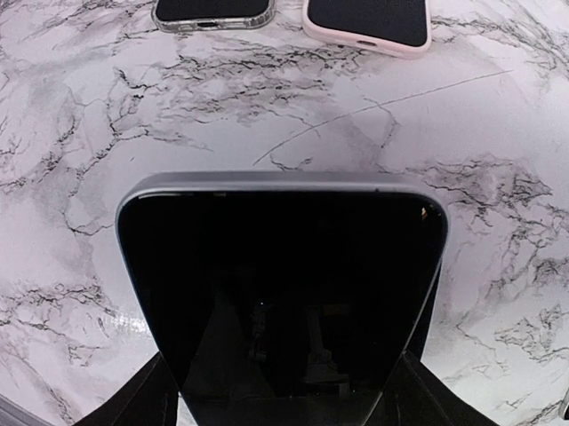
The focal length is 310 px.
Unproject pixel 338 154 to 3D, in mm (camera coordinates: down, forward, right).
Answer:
(-28, 150, 31)

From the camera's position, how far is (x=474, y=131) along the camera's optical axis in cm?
14.9

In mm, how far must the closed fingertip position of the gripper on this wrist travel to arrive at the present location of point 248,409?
23

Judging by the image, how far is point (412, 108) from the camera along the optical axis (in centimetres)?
15.1

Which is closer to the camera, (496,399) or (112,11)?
(496,399)

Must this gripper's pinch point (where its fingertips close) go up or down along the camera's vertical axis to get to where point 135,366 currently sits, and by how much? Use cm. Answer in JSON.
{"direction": "down", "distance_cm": 3.7}

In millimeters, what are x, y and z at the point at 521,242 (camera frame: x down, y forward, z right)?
(20, 144, 148)

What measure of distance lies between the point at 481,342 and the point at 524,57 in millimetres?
198

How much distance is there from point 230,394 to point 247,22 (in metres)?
0.177

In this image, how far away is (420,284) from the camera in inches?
2.91

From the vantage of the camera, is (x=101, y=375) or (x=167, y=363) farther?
(x=101, y=375)

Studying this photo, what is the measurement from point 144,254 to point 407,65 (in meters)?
0.165

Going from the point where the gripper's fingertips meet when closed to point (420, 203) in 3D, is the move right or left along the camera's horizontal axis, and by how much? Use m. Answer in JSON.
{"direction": "right", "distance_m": 0.032}

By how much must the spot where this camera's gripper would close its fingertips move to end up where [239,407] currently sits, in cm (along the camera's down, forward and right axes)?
(1.9, 0.0, -1.5)

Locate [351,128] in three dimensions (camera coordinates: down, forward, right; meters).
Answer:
(-0.042, 0.151, 0.038)

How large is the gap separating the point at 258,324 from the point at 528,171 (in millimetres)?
185

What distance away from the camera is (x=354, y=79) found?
0.500 ft

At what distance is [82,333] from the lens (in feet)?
0.484

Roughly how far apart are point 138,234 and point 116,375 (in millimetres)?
132

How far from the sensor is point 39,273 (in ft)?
0.493

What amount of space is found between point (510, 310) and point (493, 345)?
2.4 cm

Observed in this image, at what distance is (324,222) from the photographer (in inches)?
2.79

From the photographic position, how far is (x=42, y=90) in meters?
0.158

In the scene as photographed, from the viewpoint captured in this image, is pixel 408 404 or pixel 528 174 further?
pixel 528 174

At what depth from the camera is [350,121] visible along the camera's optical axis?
0.496 ft
